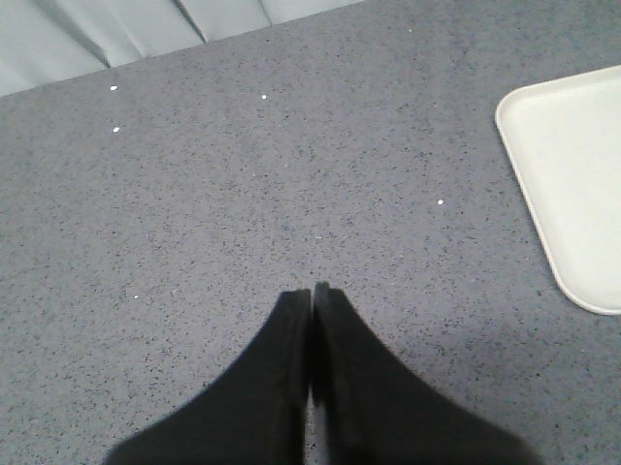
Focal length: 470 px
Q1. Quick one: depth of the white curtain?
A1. Around 24.0 inches.

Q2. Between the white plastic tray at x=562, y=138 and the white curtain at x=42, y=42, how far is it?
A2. Roughly 24.1 inches.

